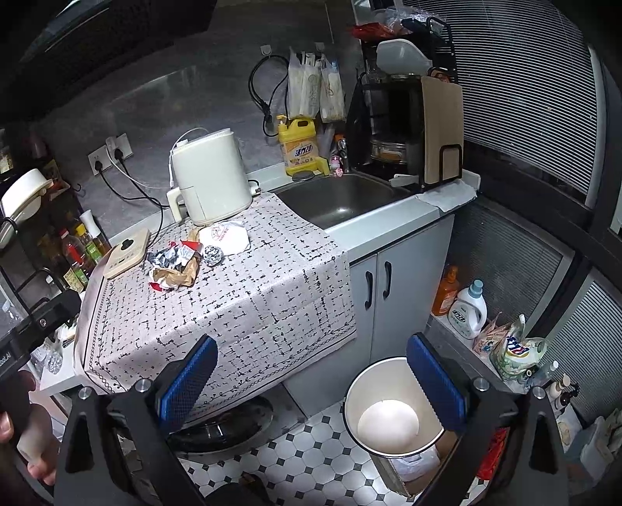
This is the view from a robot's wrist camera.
<question>How far is the point at [303, 455] to the point at [486, 281] (inches)? Use a full sentence.</question>
<answer>The distance from the point at [303, 455] to the point at [486, 281] is 42.4 in.</answer>
<question>Check whether the point at [219, 427] lies at a greater depth than the point at [451, 88].</question>
<answer>Yep</answer>
<question>From the camera, how far is the point at [278, 144] (inches)? Use a full sentence.</question>
<answer>The distance between the camera and the point at [278, 144] comes out to 32.9 in.</answer>
<question>When you look at this picture and think about how far things are from the camera, which would you say is nearer, the point at [486, 281] or the point at [438, 371]? Use a full sentence.</question>
<answer>Measured from the camera, the closer of the point at [486, 281] and the point at [438, 371] is the point at [438, 371].</answer>
<question>The point at [486, 236] and the point at [303, 455]: which is further from the camera? Use a full sentence.</question>
<answer>Depth comparison of the point at [486, 236] and the point at [303, 455]: the farther is the point at [303, 455].</answer>
